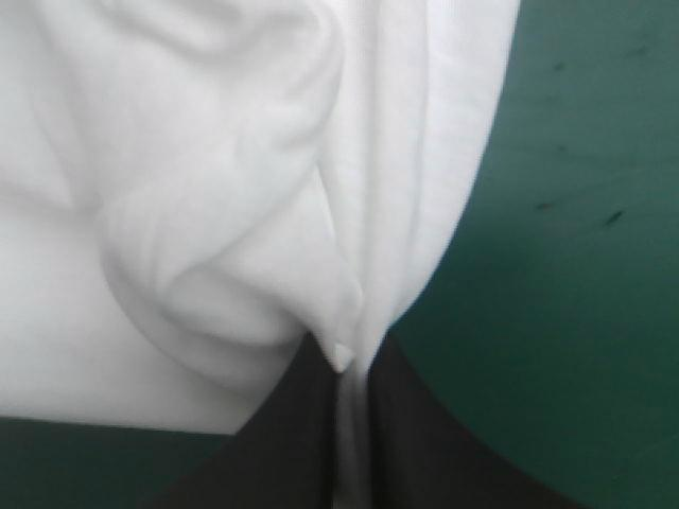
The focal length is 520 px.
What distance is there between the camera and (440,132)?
0.129m

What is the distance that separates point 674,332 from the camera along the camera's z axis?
0.153 metres

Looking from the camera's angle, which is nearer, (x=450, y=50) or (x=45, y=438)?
(x=450, y=50)

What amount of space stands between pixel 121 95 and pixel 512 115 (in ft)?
0.322

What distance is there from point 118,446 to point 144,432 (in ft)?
0.033

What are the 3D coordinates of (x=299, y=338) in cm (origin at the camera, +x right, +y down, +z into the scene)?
(-0.9, 2.5, 12.1)

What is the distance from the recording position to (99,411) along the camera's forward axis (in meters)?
0.152

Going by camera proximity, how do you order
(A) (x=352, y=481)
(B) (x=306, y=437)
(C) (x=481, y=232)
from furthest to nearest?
(C) (x=481, y=232)
(A) (x=352, y=481)
(B) (x=306, y=437)

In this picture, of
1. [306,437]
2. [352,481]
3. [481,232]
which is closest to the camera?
[306,437]

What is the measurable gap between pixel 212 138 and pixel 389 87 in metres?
0.044

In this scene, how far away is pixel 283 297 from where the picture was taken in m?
0.117

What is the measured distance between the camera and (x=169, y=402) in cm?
14.9

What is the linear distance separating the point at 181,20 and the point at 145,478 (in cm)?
13.2

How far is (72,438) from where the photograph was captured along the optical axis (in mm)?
158

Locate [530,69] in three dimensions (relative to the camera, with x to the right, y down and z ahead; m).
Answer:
(0.049, -0.041, 0.134)

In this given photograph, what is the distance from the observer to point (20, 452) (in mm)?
162

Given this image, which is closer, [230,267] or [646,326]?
[230,267]

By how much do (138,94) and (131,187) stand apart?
0.022 meters

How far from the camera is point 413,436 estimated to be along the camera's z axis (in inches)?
3.00

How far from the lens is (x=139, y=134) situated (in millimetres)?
128

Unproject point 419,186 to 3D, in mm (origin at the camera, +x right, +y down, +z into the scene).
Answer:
(20, -11, 128)
